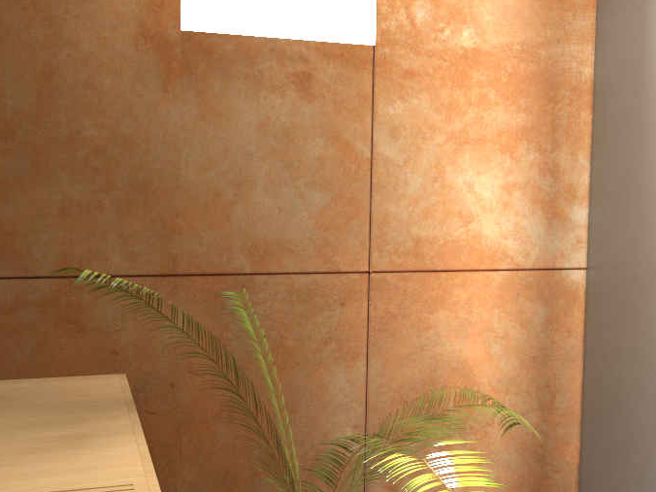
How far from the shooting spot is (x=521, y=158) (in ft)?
9.40

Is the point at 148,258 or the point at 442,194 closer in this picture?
the point at 148,258

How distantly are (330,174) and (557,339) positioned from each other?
1002 millimetres

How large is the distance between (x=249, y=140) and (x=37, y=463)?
1.18 m

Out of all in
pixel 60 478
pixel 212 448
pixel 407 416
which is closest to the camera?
pixel 60 478

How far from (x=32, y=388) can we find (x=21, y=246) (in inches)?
15.5

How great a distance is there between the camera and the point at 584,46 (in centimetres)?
290

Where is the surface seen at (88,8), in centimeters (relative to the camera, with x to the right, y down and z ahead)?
(-67, -67, 244)

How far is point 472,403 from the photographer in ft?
9.46

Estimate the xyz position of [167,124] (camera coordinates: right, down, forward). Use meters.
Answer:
(-0.47, -0.35, 2.53)

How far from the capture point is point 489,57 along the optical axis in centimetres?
280

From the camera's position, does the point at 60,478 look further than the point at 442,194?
No

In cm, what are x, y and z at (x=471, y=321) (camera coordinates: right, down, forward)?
(48, 25, 286)

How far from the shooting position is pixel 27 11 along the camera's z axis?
240 cm

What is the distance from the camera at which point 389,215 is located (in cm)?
275

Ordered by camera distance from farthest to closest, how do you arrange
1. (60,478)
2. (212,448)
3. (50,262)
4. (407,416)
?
(407,416) > (212,448) > (50,262) > (60,478)

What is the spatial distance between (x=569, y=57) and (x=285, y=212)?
1121 mm

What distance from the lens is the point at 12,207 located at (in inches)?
95.5

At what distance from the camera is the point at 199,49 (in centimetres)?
254

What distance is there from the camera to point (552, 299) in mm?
2942

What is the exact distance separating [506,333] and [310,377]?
0.70 meters

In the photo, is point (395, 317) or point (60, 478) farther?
point (395, 317)

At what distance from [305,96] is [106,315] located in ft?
2.87
